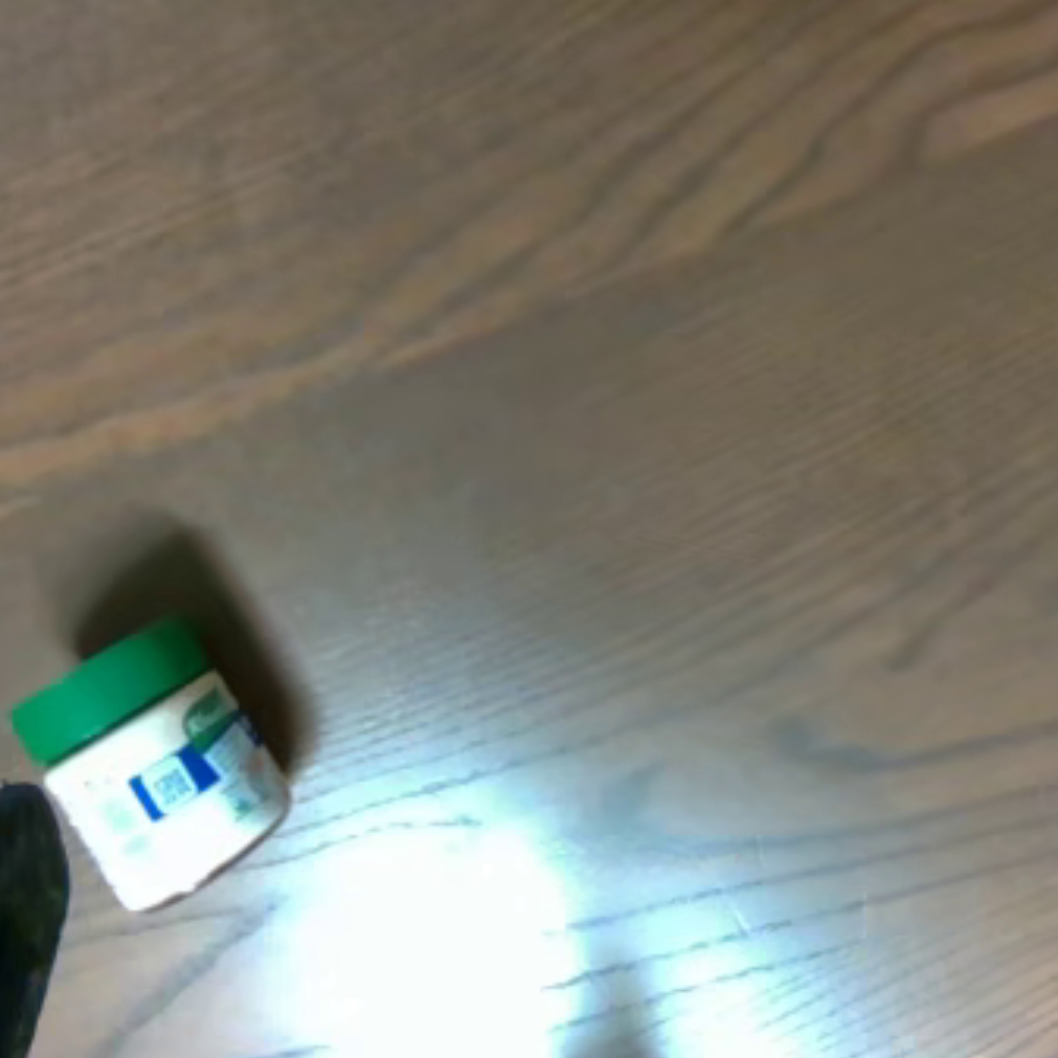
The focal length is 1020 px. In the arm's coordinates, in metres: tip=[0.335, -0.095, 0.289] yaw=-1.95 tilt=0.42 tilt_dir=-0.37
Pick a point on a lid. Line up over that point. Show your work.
Lid: pixel (158, 657)
Spot straight below the gripper: (562, 577)
Offset right in the picture ≈ -0.138 m
Offset up in the picture ≈ -0.025 m
Picture right, in the arm's axes = (cos(yaw), sin(yaw)) = (cos(-1.95), sin(-1.95)) = (-0.370, -0.929)
Picture up, in the arm's axes = (-sin(yaw), cos(yaw)) = (0.929, -0.370)
Move = offset right × picture right + offset up × picture up = -0.138 × (-0.370, -0.929) + (-0.025) × (0.929, -0.370) = (0.028, 0.137) m
Goal = tip + move = (0.335, -0.095) + (0.028, 0.137) = (0.363, 0.042) m
Length of the move = √(0.028² + 0.137²) = 0.140 m
Lined up before moving (within 0.02 m)? 0.140 ≥ 0.02, so no
